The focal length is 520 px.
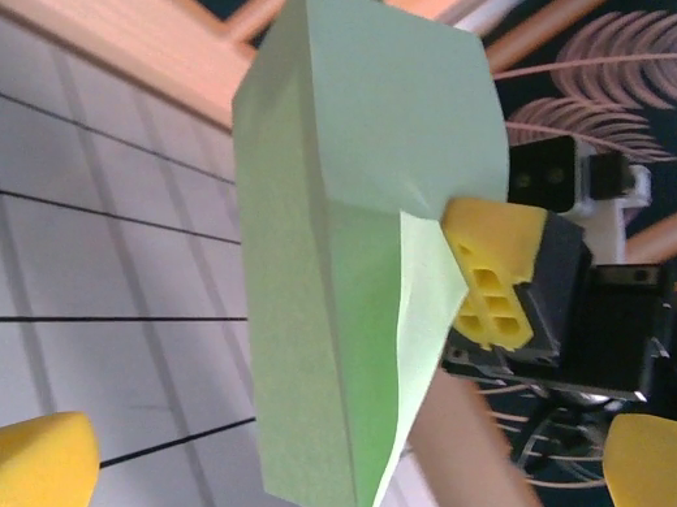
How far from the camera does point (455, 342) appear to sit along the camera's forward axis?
0.23 m

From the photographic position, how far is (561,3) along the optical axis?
29.54 inches

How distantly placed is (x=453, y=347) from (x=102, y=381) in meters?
0.24

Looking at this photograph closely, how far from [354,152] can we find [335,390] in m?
0.08

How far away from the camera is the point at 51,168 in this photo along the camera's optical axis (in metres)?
0.41

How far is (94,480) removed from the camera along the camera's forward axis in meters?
0.10

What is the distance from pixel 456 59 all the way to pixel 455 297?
0.11 m

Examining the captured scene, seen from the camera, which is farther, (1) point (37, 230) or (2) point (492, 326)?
(1) point (37, 230)

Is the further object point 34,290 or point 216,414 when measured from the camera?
point 216,414

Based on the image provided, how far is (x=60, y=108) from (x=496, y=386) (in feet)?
2.04

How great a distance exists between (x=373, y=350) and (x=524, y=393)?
607 mm

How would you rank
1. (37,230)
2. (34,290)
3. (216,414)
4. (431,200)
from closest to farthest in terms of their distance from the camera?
(431,200), (34,290), (37,230), (216,414)

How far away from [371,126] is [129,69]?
515mm

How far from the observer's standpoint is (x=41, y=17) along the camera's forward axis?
19.86 inches

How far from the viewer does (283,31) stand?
206mm

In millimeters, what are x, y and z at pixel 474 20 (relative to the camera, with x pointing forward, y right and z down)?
(791, 211, -362)

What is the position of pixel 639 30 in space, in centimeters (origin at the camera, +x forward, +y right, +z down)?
(70.1, 41.6, -30.8)

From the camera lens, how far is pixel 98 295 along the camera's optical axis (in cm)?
38.4

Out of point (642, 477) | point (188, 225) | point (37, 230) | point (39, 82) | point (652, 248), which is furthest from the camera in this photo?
point (652, 248)

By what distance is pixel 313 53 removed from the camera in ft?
0.62

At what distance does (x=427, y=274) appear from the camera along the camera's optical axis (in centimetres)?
18.2

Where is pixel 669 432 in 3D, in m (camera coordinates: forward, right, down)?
(0.081, 0.053, 0.029)

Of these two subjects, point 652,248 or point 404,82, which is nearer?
point 404,82
